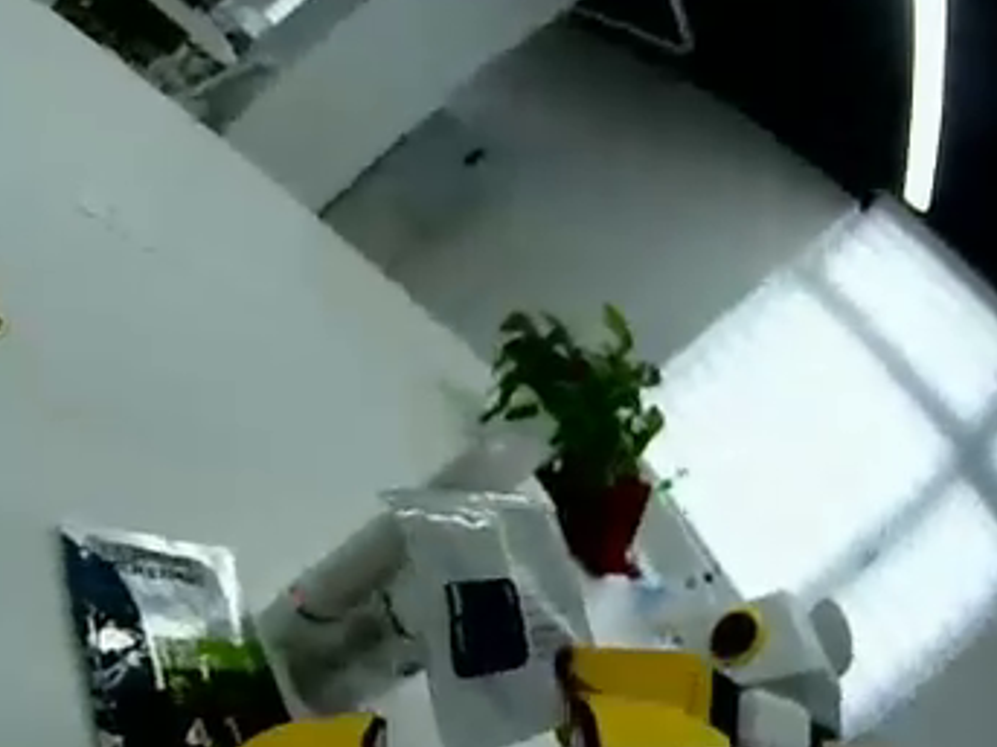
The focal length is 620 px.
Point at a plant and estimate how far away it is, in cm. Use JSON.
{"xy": [588, 390], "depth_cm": 105.7}
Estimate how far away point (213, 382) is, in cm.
47.6
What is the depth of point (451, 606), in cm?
12.9
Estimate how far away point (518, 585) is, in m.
0.145
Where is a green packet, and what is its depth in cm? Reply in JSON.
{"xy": [175, 669], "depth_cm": 25.6}
